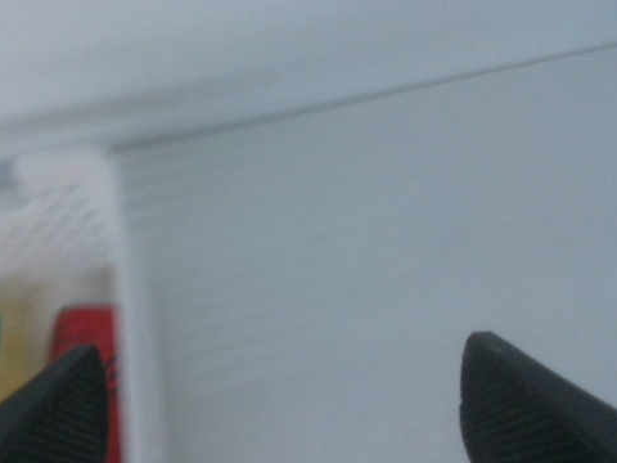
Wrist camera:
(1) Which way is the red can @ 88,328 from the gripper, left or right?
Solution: The red can @ 88,328? left.
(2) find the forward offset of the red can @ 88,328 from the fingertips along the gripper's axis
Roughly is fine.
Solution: About 23 centimeters.
